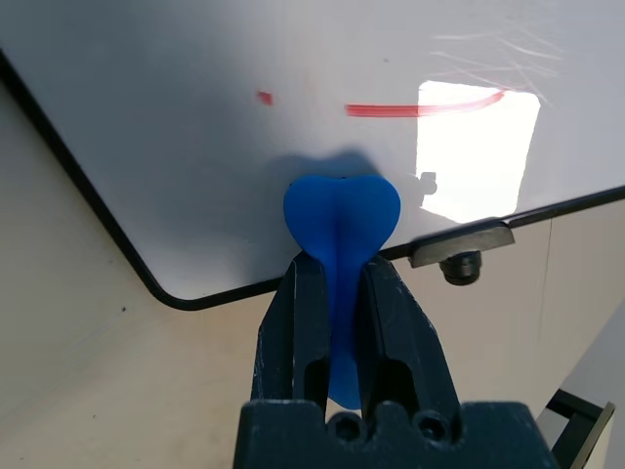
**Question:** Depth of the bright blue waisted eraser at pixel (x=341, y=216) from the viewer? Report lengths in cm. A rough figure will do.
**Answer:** 11 cm.

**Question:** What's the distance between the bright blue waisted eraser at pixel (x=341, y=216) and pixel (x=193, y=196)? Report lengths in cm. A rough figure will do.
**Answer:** 5 cm.

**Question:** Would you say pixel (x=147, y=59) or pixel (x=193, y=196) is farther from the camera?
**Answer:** Pixel (x=193, y=196).

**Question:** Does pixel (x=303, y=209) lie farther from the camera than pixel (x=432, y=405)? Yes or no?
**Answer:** Yes.

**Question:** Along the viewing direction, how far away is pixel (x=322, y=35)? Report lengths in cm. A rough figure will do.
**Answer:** 11 cm.

